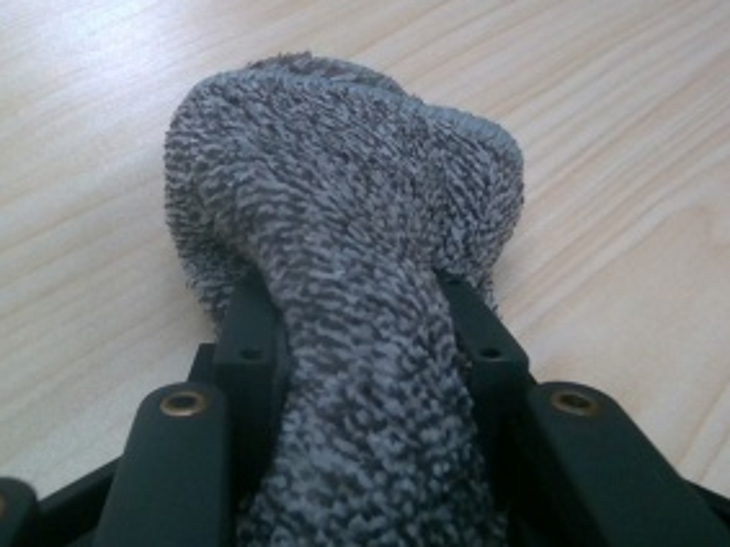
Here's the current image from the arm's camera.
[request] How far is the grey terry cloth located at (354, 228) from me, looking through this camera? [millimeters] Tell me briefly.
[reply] Looking through the camera, the grey terry cloth located at (354, 228) is about 85 mm away.
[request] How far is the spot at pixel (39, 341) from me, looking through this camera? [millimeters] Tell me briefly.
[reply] Looking through the camera, the spot at pixel (39, 341) is about 121 mm away.
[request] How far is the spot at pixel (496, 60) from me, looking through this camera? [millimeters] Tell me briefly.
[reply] Looking through the camera, the spot at pixel (496, 60) is about 201 mm away.
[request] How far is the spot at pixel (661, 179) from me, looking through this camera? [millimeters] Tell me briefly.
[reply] Looking through the camera, the spot at pixel (661, 179) is about 182 mm away.
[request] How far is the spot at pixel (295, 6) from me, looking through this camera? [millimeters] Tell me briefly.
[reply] Looking through the camera, the spot at pixel (295, 6) is about 201 mm away.
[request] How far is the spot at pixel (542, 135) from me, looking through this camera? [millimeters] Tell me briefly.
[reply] Looking through the camera, the spot at pixel (542, 135) is about 184 mm away.
